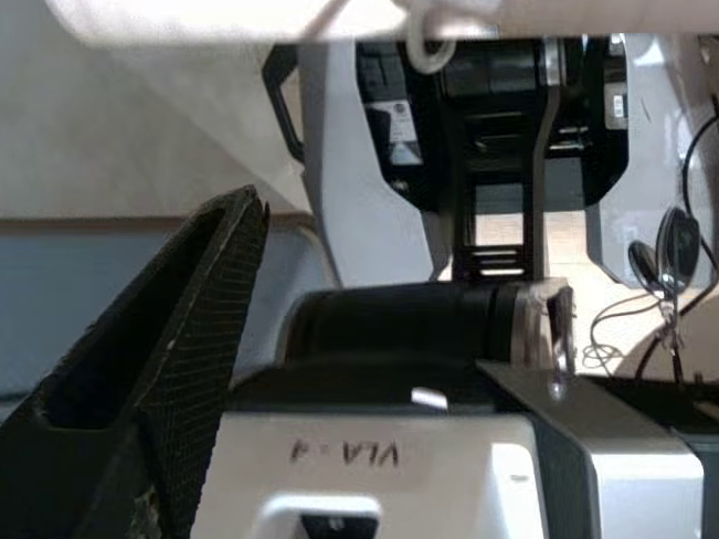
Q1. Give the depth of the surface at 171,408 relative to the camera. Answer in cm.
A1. 8.8 cm

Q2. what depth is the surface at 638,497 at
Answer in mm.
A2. 331 mm

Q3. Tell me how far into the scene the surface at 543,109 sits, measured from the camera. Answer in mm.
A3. 896 mm

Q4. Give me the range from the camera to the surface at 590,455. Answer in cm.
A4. 33.1 cm

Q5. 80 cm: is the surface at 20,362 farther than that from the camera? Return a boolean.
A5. True

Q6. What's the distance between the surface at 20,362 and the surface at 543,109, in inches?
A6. 39.6 in

